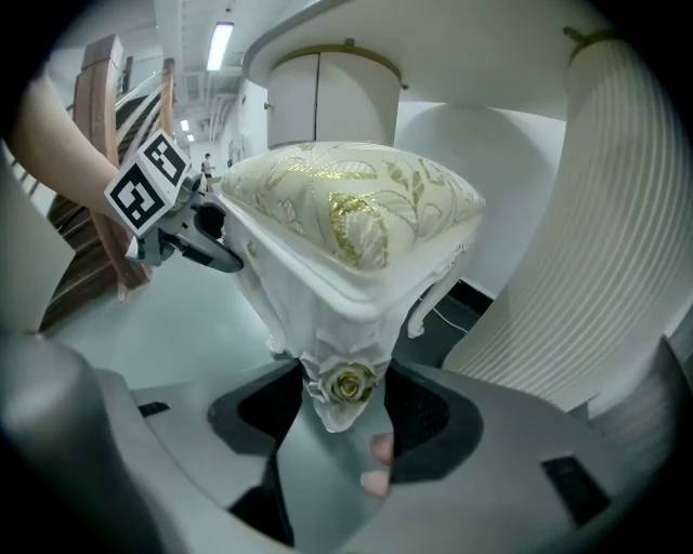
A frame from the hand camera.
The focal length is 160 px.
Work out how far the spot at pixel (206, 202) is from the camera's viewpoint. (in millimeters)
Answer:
183
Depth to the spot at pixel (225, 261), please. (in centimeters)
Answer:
18.1
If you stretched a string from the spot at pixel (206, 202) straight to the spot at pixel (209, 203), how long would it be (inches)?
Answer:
0.2
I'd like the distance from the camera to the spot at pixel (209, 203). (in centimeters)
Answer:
18.7
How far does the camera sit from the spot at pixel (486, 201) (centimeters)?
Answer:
34.6
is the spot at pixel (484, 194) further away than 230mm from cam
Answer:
Yes
